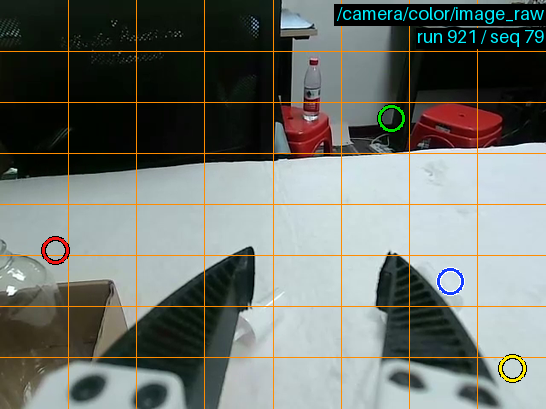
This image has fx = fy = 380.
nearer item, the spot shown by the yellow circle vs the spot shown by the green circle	spot shown by the yellow circle
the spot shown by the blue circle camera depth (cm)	35.6
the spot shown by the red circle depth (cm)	38.4
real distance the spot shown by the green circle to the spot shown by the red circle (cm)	210.6
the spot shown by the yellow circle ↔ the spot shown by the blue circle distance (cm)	8.9
